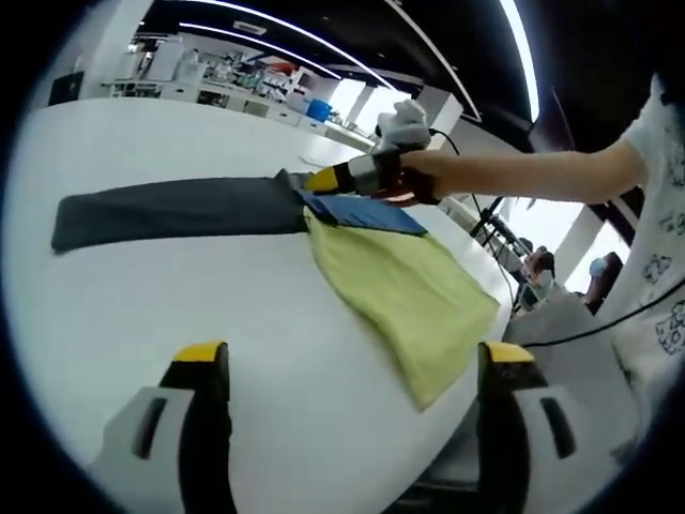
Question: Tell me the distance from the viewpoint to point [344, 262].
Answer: 26.0cm

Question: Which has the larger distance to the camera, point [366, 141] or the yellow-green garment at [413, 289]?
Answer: point [366, 141]

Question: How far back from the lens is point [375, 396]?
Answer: 14.4cm

